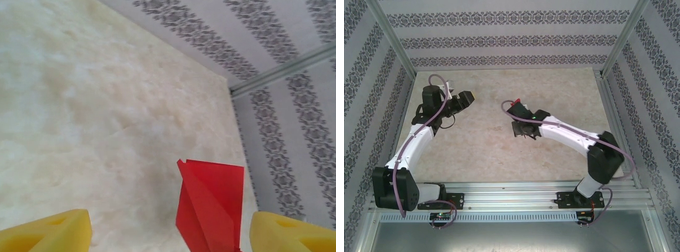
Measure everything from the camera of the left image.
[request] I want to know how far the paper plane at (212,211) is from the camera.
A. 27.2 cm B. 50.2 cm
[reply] A
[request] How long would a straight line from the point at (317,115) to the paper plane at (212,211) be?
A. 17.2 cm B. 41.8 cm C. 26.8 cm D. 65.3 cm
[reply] D
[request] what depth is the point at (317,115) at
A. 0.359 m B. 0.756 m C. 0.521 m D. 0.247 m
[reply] B
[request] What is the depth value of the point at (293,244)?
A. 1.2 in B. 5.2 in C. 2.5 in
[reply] C
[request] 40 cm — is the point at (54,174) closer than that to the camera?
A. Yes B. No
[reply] A
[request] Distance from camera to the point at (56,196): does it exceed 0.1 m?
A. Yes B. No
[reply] A
